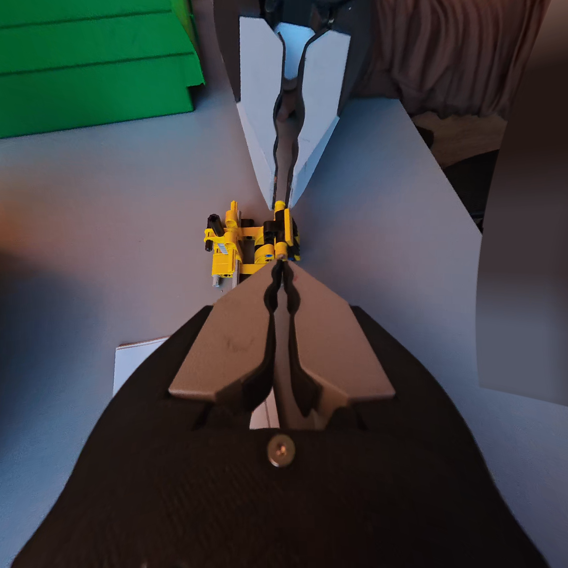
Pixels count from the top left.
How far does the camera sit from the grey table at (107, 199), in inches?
Close to 8.2 in.
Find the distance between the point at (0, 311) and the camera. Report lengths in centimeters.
Roughly 17.3 cm from the viewpoint.
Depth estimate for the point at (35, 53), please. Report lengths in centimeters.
Depth: 17.5 cm.
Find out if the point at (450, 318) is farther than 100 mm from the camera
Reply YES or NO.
YES.
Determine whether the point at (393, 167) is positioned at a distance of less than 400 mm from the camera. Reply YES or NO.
YES.
